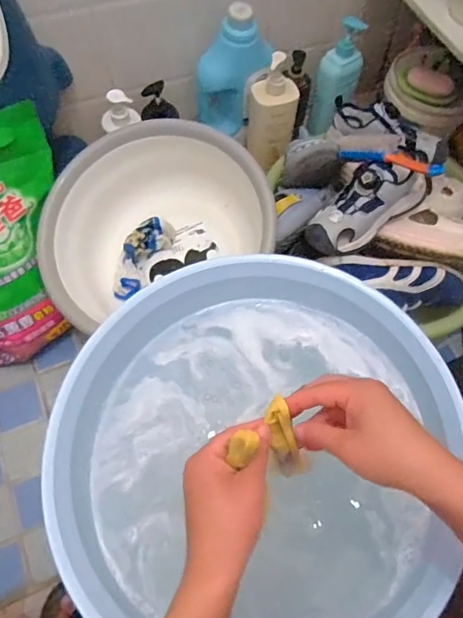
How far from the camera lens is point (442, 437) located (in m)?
0.447

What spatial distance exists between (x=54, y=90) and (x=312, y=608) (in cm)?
79.7

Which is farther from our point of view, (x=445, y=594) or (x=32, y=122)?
(x=32, y=122)

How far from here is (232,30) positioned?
733 millimetres

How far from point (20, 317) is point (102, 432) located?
0.306m

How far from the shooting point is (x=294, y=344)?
1.684 feet

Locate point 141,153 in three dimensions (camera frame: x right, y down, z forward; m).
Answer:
(-0.143, -0.251, 0.745)

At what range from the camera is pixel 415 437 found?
0.312 metres

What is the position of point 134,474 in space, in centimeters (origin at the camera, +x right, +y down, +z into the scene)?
(-9.5, 16.2, 45.3)

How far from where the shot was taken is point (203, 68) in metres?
0.773

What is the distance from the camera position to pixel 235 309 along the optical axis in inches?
21.27

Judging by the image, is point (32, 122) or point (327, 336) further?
point (32, 122)

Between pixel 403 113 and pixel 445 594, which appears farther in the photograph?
pixel 403 113

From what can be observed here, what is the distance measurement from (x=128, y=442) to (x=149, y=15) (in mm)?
721

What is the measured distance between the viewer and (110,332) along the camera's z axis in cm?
47.4

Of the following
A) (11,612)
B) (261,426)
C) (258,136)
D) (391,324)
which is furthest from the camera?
(258,136)

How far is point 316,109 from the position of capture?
2.916ft

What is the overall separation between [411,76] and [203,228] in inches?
19.04

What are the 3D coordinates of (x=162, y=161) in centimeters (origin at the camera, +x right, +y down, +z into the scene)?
(-11.2, -24.2, 75.6)

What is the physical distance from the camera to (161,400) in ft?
1.595

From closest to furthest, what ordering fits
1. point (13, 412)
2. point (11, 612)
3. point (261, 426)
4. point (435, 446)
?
1. point (435, 446)
2. point (261, 426)
3. point (11, 612)
4. point (13, 412)

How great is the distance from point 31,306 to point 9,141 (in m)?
0.234

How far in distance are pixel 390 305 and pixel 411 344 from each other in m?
0.047
